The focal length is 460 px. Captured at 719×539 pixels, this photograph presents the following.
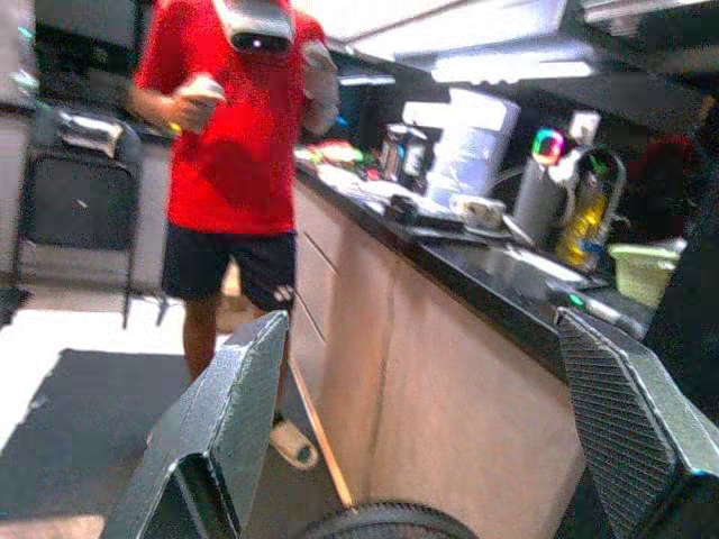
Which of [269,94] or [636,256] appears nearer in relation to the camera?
[636,256]

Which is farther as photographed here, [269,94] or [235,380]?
[269,94]

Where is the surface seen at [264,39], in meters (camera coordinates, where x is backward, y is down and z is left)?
(-0.995, -0.494, 0.216)

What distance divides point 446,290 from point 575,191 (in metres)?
0.48

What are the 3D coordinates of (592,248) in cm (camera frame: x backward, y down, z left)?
(-110.0, -4.6, -54.6)

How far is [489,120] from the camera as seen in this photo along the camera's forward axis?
4.451 feet

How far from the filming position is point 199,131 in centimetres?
99.9

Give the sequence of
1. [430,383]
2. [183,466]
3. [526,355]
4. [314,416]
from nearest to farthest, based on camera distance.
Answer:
[183,466] → [526,355] → [430,383] → [314,416]

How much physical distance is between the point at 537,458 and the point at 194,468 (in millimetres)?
681

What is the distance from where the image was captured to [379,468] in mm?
1050

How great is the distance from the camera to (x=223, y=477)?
0.07 metres

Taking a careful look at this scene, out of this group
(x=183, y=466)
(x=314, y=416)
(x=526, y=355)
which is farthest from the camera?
(x=314, y=416)

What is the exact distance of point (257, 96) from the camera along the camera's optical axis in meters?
1.08

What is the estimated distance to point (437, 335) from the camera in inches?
35.71

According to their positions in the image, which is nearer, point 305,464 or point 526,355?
point 526,355

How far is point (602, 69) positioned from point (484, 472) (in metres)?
1.04

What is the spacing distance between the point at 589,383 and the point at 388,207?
3.218 feet

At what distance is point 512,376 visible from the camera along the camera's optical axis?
709mm

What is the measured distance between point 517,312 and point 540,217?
581 millimetres

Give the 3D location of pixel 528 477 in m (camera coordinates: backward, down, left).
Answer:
(-0.658, 0.301, -0.235)

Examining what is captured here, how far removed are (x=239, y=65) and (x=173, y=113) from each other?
195 millimetres

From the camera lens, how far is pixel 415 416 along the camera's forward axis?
37.23 inches

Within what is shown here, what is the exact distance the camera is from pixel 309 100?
3.790 feet
